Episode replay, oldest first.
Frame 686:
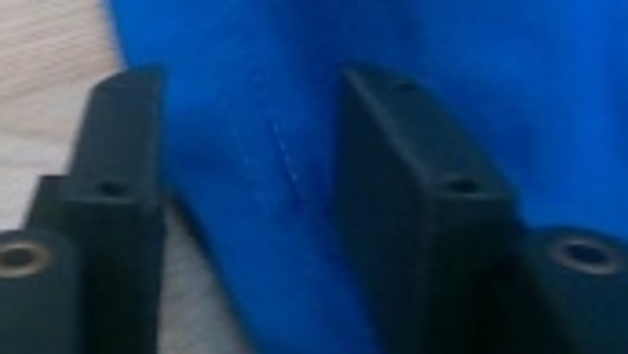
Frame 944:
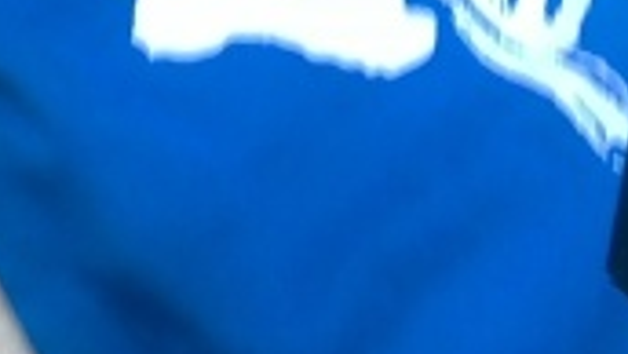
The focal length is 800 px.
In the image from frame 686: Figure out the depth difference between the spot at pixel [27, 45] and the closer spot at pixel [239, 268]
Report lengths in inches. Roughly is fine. 1 in
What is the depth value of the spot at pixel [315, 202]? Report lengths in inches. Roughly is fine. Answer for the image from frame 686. 4 in
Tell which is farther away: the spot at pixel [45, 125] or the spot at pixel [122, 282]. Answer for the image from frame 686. the spot at pixel [45, 125]
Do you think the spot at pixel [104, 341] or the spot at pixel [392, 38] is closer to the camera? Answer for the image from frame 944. the spot at pixel [104, 341]
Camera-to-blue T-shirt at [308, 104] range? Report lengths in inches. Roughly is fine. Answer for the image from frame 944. 7 in
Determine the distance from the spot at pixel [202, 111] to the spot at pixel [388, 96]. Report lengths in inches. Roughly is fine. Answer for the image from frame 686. 1 in
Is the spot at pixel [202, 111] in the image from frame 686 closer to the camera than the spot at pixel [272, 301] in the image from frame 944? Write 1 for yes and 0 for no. 1
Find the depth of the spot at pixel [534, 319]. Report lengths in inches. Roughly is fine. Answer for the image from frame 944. 7 in
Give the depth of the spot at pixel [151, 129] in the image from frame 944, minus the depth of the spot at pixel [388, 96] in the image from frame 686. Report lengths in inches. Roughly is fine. 3 in
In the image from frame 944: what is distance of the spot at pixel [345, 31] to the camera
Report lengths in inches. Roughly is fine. 8 in
